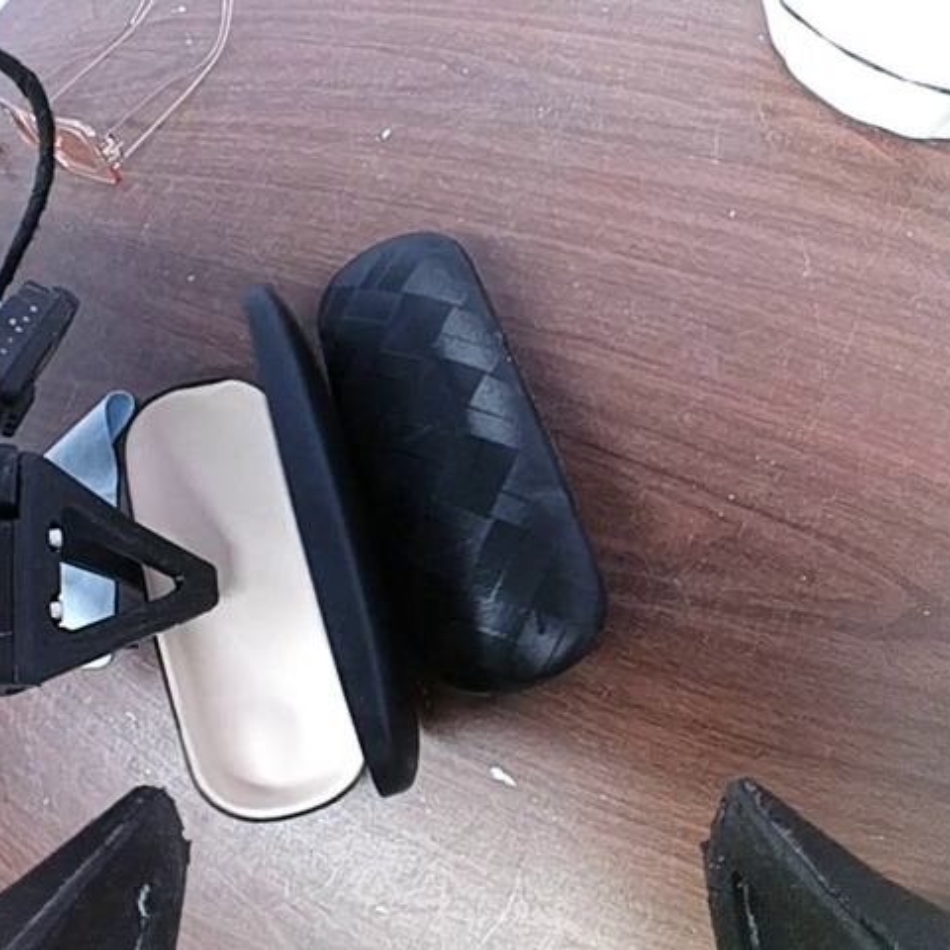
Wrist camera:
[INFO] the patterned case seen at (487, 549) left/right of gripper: right
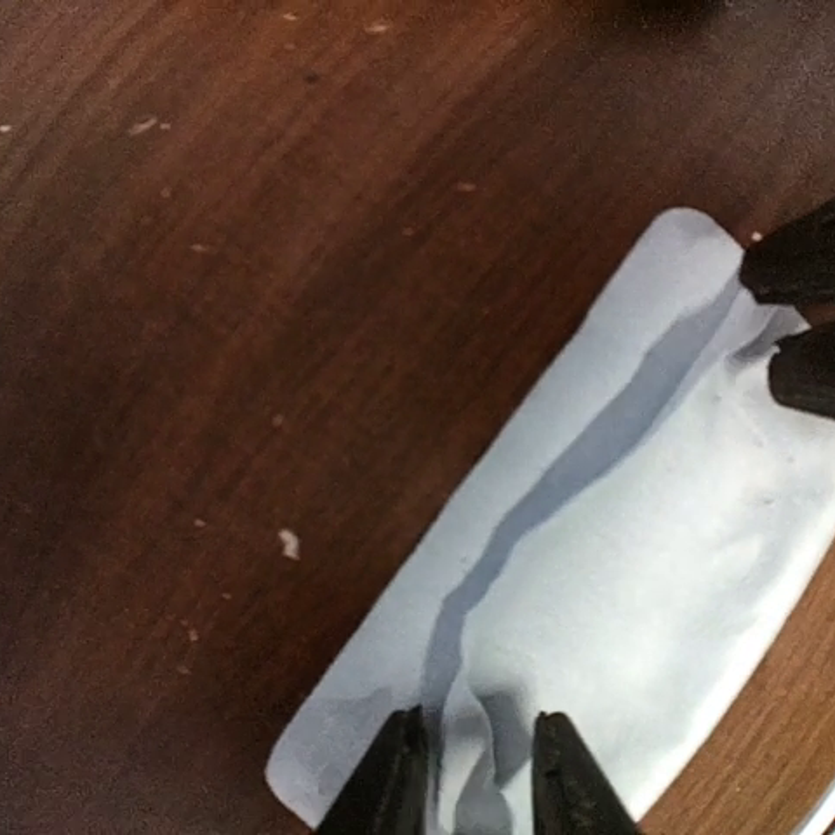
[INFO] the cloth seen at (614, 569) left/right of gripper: right
